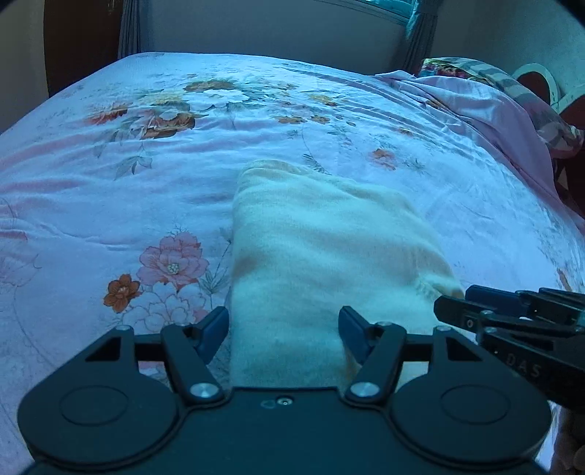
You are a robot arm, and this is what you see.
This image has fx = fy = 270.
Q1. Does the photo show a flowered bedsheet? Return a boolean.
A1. True

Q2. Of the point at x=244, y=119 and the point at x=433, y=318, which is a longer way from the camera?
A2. The point at x=244, y=119.

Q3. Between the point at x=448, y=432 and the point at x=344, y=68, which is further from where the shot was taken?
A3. The point at x=344, y=68.

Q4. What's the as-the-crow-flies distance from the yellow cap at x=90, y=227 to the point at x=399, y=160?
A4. Not in this picture.

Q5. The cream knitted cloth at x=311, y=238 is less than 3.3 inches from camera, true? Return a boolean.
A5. False

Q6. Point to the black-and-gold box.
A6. Black-and-gold box not found.

